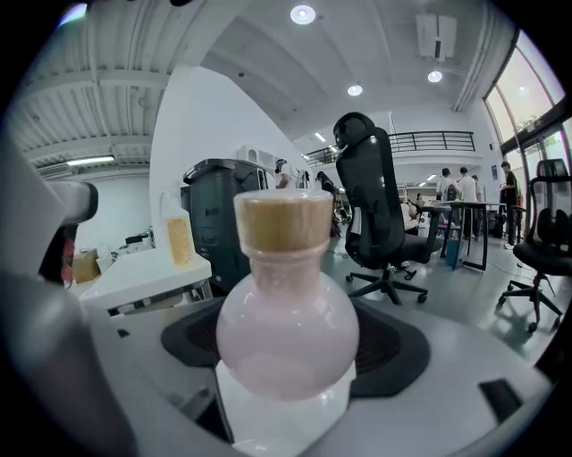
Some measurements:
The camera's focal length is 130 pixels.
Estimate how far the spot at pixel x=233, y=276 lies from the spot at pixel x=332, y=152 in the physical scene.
Roughly 652.3 cm in a straight line.
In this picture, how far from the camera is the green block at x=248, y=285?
I can't find the green block in this picture.
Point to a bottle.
x=287, y=330
